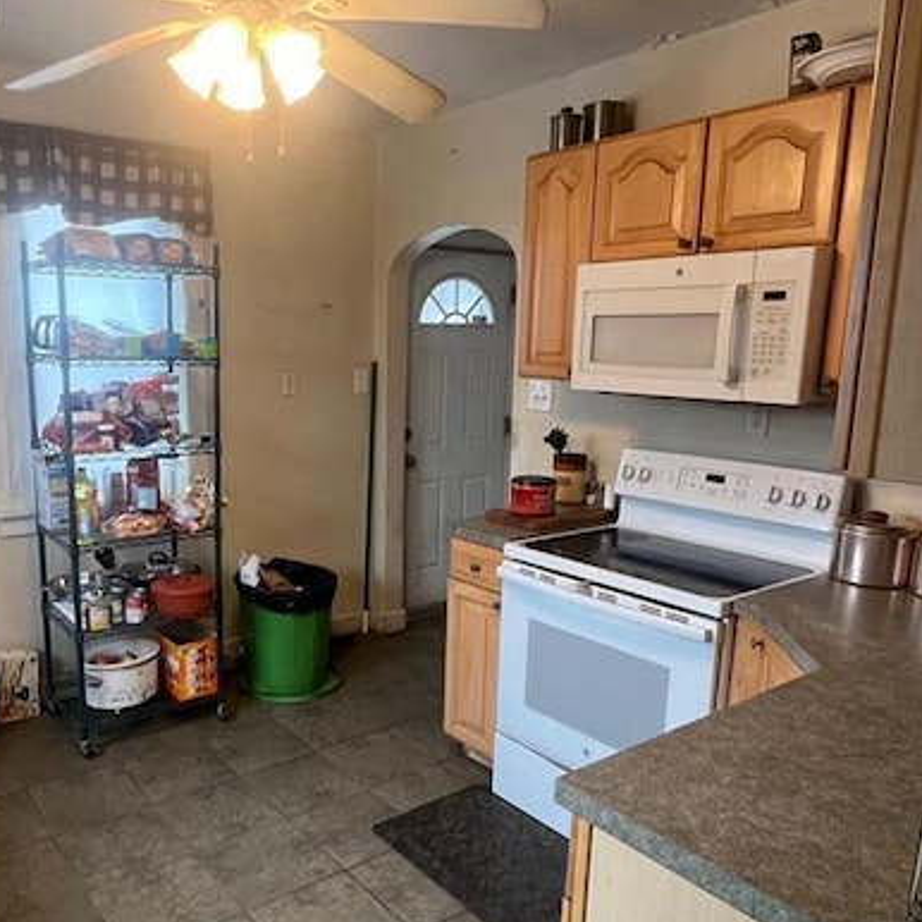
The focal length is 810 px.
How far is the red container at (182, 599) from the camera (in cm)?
342.4
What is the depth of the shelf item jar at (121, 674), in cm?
321.9
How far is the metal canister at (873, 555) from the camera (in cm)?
221.7
